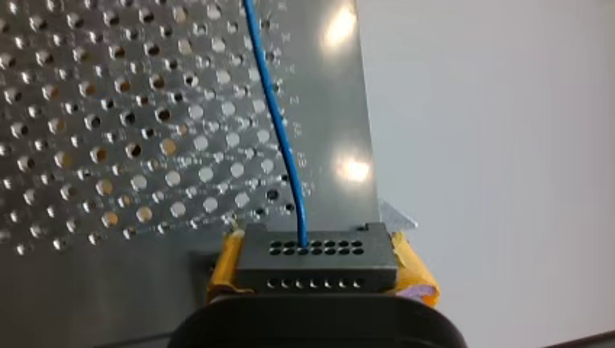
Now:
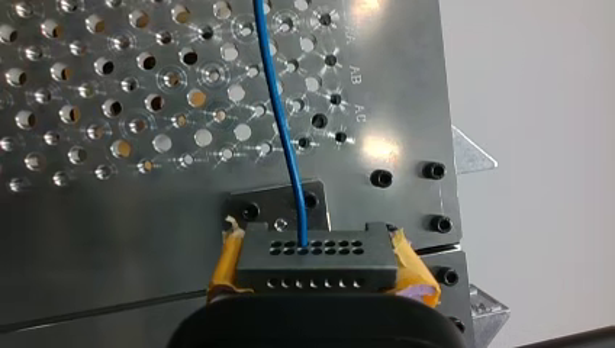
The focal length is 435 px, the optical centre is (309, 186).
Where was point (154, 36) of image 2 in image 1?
[140, 130]
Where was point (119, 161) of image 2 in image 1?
[108, 229]
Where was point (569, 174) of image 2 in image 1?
[479, 230]
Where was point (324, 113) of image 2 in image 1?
[276, 189]
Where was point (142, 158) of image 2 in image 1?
[127, 226]
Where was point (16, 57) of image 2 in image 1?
[25, 146]
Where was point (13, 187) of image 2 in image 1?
[20, 250]
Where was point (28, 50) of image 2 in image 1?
[35, 141]
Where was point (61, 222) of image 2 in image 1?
[58, 279]
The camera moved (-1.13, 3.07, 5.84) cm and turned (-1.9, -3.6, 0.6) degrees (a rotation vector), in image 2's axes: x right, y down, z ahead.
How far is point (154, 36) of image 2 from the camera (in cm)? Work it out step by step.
Same point in image 1: (140, 130)
Lens distortion: small
Corrected for the turn = (140, 130) rotated by (1.9, 3.6, -0.6) degrees = (169, 118)
Shift in y = 118 - 36 = 82 px
Pixels from centre = 118 - 186 = -68 px
Depth = (focal length * move down - pixels from centre * move ahead) / shift = (435 * 3.07 - (-68) * 5.84) / 82 = (1335.45 - (-397.12)) / 82 = 1732.57 / 82 = 21.1 cm
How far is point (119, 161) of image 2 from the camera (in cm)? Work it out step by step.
Same point in image 1: (108, 229)
Lens distortion: small
Corrected for the turn = (108, 229) rotated by (1.9, 3.6, -0.6) degrees = (141, 215)
Shift in y = 215 - 161 = 54 px
Pixels from centre = 215 - 186 = 29 px
Depth = (focal length * move down - pixels from centre * move ahead) / shift = (435 * 3.07 - 29 * 5.84) / 54 = (1335.45 - 169.36) / 54 = 1166.09 / 54 = 21.6 cm
